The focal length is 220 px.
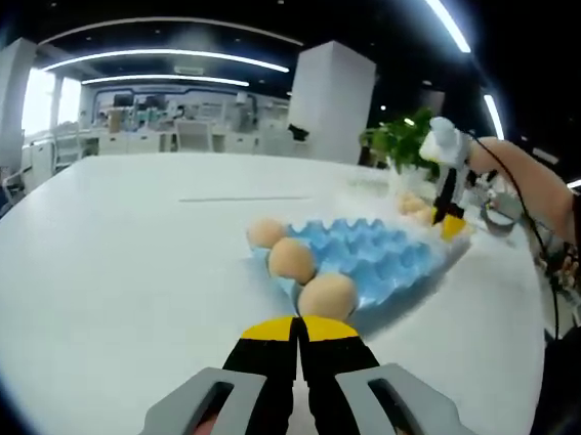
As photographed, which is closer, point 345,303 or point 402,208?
point 345,303

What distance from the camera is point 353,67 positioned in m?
2.83

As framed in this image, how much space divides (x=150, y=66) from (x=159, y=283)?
5.68 metres

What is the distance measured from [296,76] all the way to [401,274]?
166.31 inches

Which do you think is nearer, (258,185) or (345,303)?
(345,303)

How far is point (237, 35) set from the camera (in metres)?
2.85

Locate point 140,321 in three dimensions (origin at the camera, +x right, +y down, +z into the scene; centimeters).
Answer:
(-11.9, 8.3, 12.8)

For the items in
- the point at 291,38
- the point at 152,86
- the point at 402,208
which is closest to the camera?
the point at 402,208

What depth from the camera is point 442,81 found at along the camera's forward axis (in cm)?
262.9

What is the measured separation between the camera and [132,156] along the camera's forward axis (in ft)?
2.17

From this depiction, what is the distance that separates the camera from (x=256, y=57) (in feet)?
11.98

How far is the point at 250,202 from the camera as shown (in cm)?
41.0

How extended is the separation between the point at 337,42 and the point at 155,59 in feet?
13.10

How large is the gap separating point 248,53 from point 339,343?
491.3cm

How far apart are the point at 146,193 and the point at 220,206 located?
6.46 inches

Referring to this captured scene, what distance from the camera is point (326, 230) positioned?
0.28 m

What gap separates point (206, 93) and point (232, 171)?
4933mm

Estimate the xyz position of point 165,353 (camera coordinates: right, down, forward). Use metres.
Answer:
(-0.088, 0.095, 0.111)

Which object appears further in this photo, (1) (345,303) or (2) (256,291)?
(2) (256,291)

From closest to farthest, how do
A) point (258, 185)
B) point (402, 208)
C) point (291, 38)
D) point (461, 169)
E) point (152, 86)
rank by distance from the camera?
1. point (461, 169)
2. point (402, 208)
3. point (258, 185)
4. point (291, 38)
5. point (152, 86)

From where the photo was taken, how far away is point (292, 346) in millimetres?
81

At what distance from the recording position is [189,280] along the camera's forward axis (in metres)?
0.19

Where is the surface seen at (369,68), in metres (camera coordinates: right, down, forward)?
(1.354, -2.579, 2.930)
